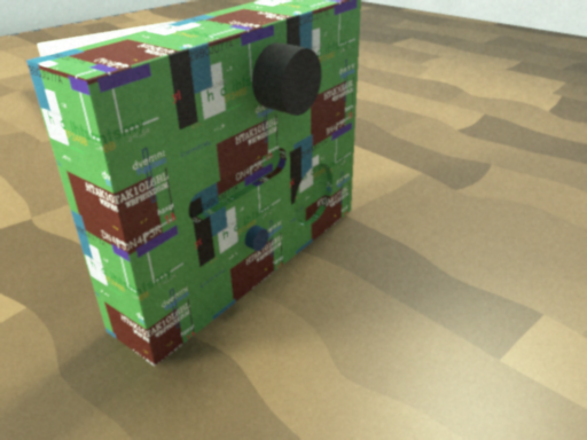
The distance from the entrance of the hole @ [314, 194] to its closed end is 0.4 centimeters.
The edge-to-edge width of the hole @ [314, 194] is 4.1 centimeters.
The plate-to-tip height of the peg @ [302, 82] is 1.8 centimeters.
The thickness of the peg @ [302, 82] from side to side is 3.2 centimeters.
